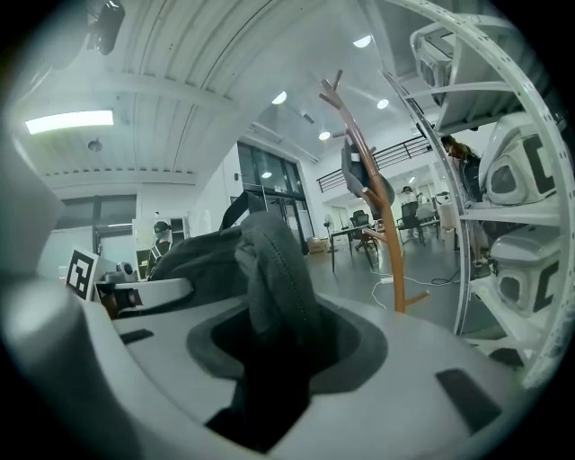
Seen from the camera, point x=217, y=145 lies at a depth of 174 cm.
Point x=389, y=160 is at a depth of 434 cm.
Point x=198, y=185 appears at a camera distance of 255 cm.
